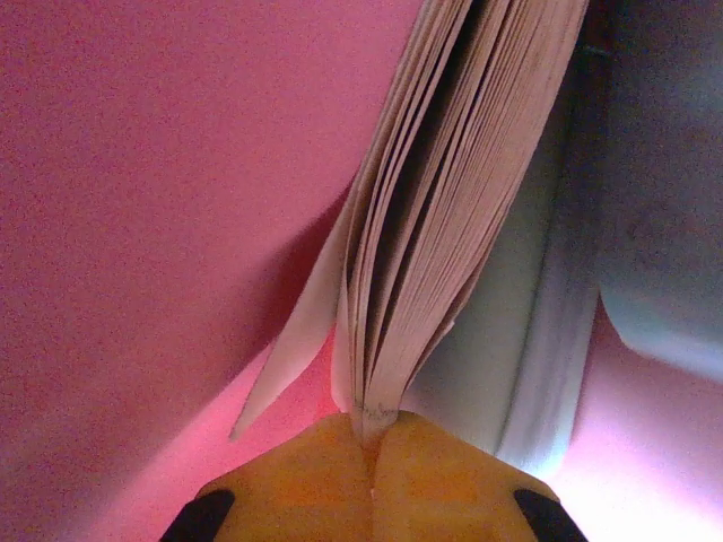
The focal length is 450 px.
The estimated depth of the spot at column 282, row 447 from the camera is 3.0 in.
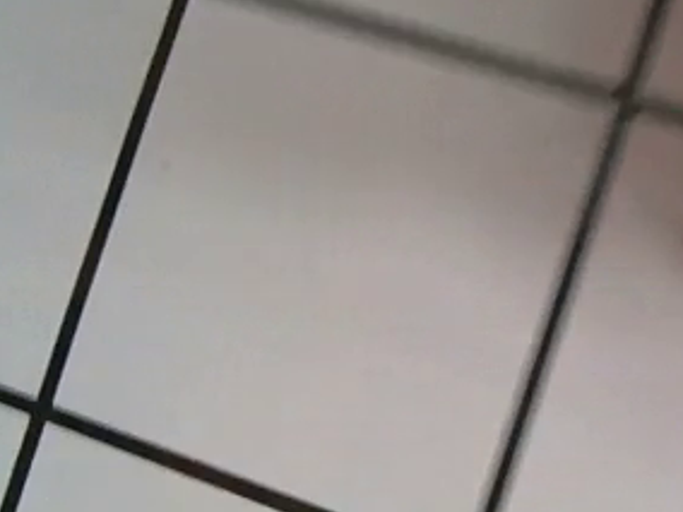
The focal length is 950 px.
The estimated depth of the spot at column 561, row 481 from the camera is 7.2 in.
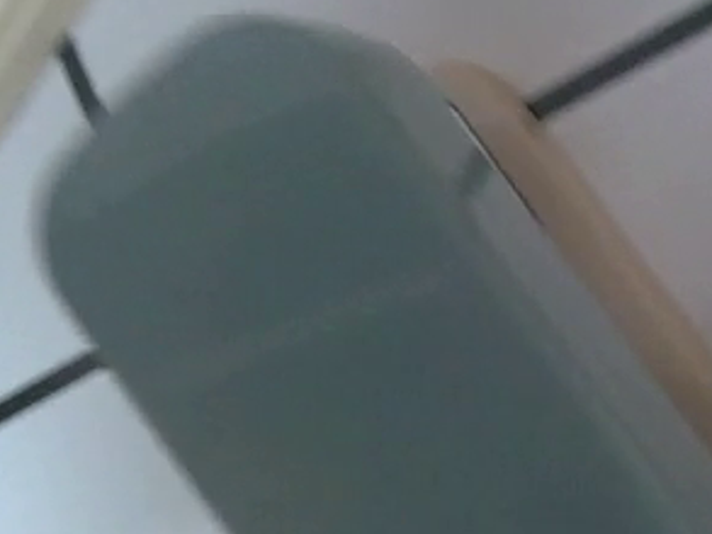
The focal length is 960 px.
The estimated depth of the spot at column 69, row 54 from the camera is 6.6 in.
